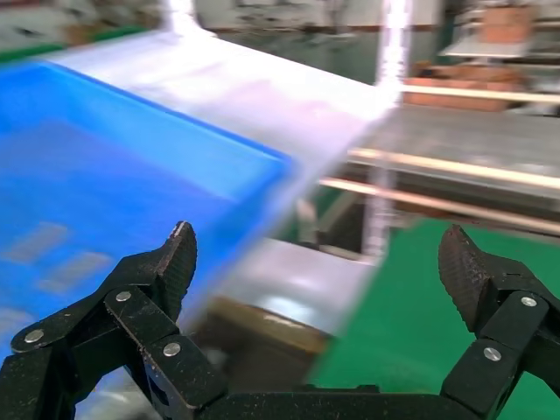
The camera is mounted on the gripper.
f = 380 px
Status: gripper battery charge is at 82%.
Can you tell me whether the tray at column 32, row 174 or the spot at column 339, row 257 is closer to the camera?
Answer: The tray at column 32, row 174
Out of the spot at column 531, row 36 and the spot at column 241, row 234, which one is the farther away?
Answer: The spot at column 531, row 36
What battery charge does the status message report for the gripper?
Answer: The status message reports a gripper battery charge of 82%.
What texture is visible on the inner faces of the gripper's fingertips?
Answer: Fine ridges.
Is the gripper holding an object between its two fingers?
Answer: No, there is nothing between the two fingers of the gripper.
distance camera the spot at column 165, row 290
Answer: 122 mm
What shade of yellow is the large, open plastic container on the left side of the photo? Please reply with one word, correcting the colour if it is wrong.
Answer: Blue.
